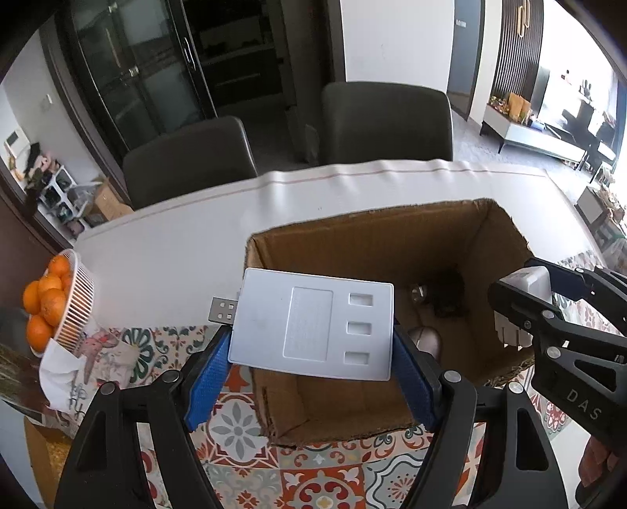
Report the depth value at the flat white USB charger at pixel x=313, y=322. No need to be exact. Answer in a sentence.
Answer: I'd estimate 108 millimetres.
Is the camera closer to the open cardboard box at pixel x=372, y=234 than to the white table at pixel x=176, y=243? Return a boolean.
Answer: true
How far away does the spot at x=253, y=70 sit from the point where this was shot? No need to be exact. Tell me briefly.
Answer: Maybe 2111 millimetres.
From the viewpoint of this shot, is the spot at x=471, y=130 under 900 millimetres away? Return a boolean.
Answer: false
How far is the spot at x=326, y=350 from me, looking through this camera? No need to be exact. Answer in a sentence.
Answer: I'd say 103 millimetres.
Report the point-to-point distance between the flat white USB charger at pixel x=313, y=322 and the open cardboard box at pixel x=372, y=234. No need to be exact. Tell me briefly.
Answer: Best guess: 114 millimetres.
